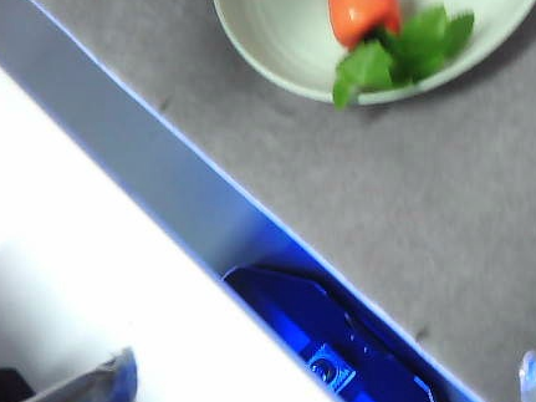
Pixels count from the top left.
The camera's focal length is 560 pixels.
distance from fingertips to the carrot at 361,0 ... 230 millimetres.
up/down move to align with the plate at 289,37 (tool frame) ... 74 millimetres up.
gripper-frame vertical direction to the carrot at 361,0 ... Up.
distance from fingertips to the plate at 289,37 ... 268 millimetres.
